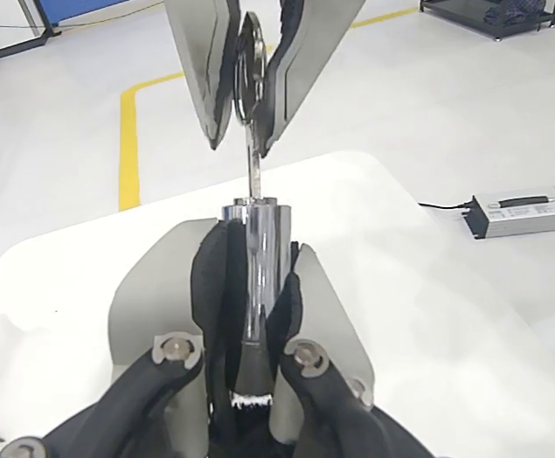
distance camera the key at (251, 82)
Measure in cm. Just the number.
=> 10.7
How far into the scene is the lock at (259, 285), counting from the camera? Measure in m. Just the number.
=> 0.104
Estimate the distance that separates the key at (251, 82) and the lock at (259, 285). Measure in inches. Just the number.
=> 2.0
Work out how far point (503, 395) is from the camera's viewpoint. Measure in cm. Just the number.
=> 36.3
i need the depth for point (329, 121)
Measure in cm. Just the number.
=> 210.6
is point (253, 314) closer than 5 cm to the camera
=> Nope
